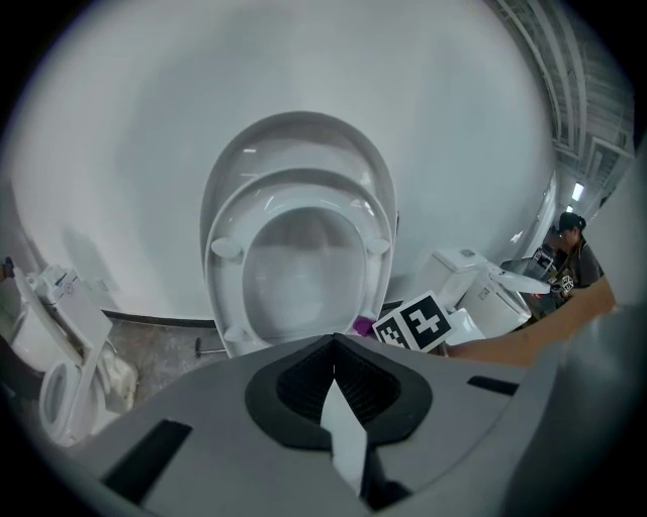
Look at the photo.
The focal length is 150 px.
please estimate depth for the seat at [298, 218]
27.1 centimetres

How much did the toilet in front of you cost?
Can't tell from a photo.

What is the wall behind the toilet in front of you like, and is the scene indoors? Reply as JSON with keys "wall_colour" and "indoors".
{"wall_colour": "white", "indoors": true}

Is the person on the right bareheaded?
No, the person is wearing a dark cap.

